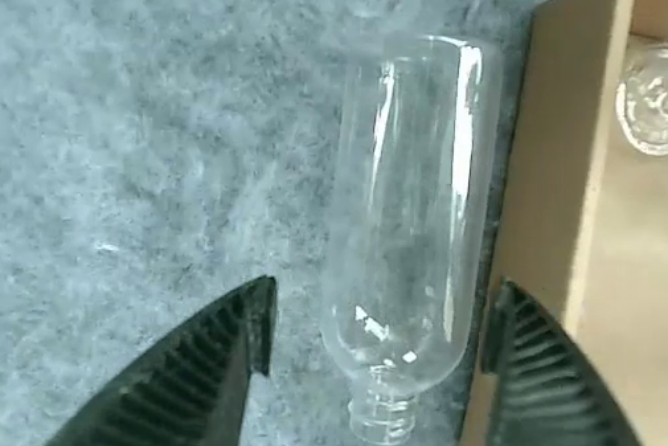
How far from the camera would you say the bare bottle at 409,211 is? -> 18.8 centimeters
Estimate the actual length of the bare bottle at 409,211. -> 13.0 centimeters
